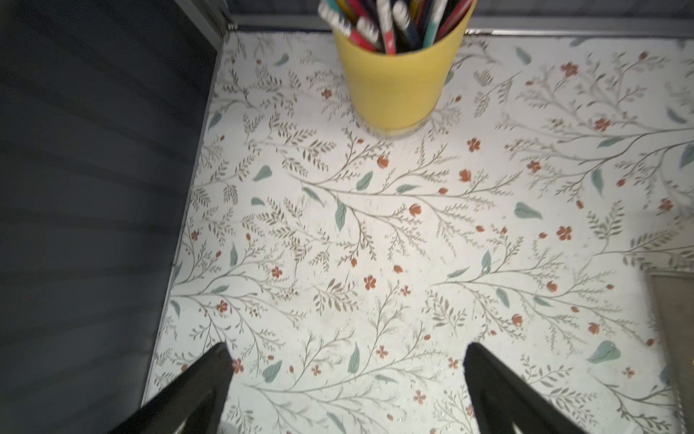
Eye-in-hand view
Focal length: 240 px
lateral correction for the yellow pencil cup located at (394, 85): right
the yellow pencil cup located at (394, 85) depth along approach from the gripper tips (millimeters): 166
